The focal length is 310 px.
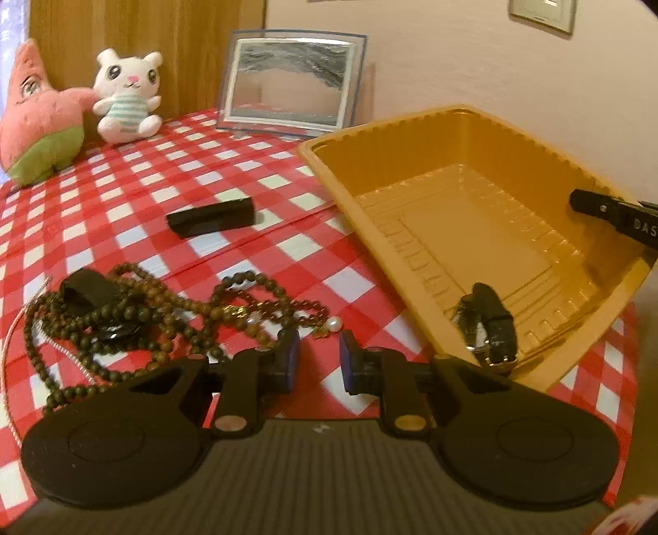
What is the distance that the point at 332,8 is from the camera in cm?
39.3

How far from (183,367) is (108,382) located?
0.320 feet

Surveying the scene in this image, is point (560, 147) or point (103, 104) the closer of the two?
point (560, 147)

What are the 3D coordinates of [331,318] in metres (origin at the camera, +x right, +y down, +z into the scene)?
(0.006, 0.034, 0.180)

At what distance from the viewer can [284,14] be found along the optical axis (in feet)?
1.543

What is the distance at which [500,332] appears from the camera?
0.140m

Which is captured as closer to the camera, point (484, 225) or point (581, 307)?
point (581, 307)

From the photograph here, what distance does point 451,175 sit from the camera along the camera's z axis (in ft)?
0.991

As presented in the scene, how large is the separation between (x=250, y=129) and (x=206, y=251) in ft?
0.913

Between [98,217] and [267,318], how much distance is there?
0.219m

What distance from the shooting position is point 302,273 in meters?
0.214

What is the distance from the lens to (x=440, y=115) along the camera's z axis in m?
0.278

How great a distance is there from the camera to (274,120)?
0.415m

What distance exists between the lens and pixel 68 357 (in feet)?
0.444

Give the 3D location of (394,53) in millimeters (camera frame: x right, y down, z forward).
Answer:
(105, -300, 365)

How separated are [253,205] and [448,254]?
163 mm

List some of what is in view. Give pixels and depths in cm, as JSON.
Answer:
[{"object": "checked tablecloth", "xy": [246, 173], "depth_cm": 33.2}, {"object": "yellow tray", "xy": [513, 156], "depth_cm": 24.3}, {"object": "watch", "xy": [491, 324], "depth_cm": 14.4}]

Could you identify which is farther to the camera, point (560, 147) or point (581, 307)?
point (560, 147)
